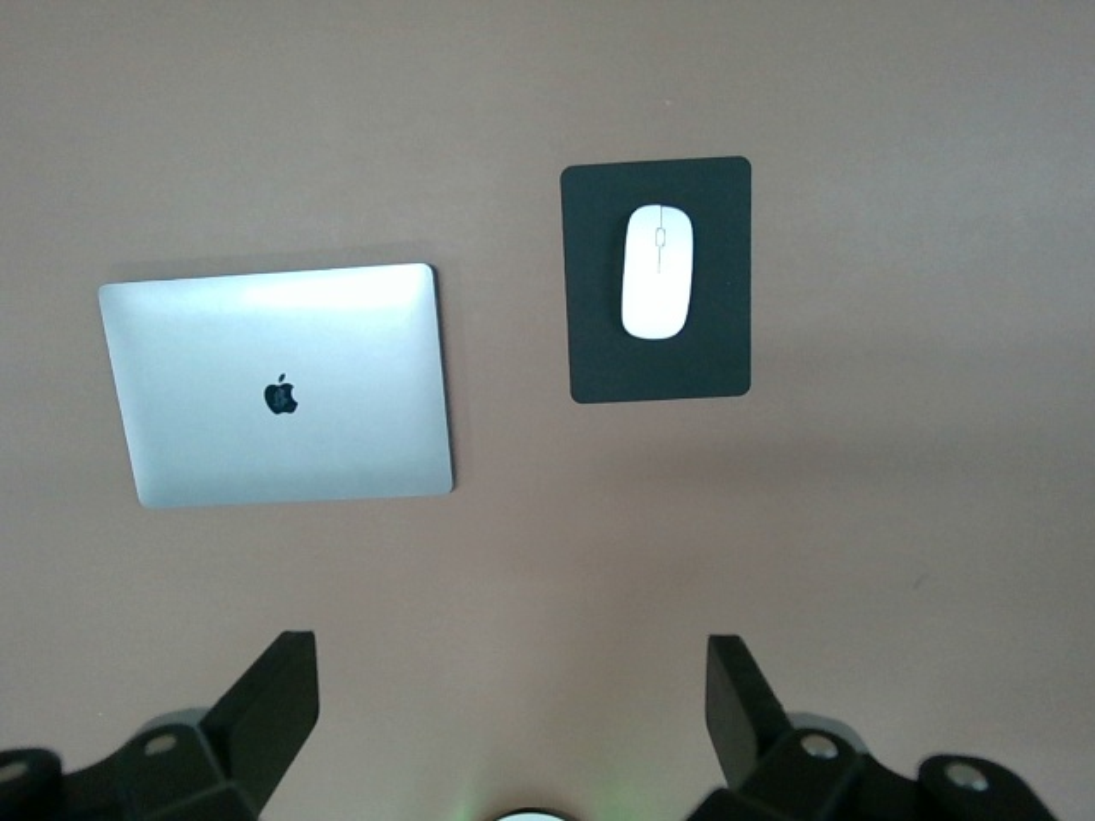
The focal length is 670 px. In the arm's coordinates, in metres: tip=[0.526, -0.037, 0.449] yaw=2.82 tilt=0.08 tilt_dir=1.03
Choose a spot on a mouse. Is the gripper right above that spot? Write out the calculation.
Mouse: at (656, 295)
Going straight down, the gripper lands at: (550, 402)
Gap right in the picture ≈ 0.094 m
Gap up in the picture ≈ 0.095 m
Picture right, in the arm's axes = (cos(yaw), sin(yaw)) = (cos(2.82), sin(2.82)) = (-0.949, 0.316)
Picture up, in the arm's axes = (-sin(yaw), cos(yaw)) = (-0.316, -0.949)
Move = gap right × picture right + gap up × picture up = 0.094 × (-0.949, 0.316) + 0.095 × (-0.316, -0.949) = (-0.119, -0.060) m
Target = tip + move = (0.526, -0.037) + (-0.119, -0.060) = (0.407, -0.097) m
Length of the move = √((-0.119)² + (-0.060)²) = 0.133 m
Lined up (within 0.02 m)? 0.133 ≥ 0.02, so no
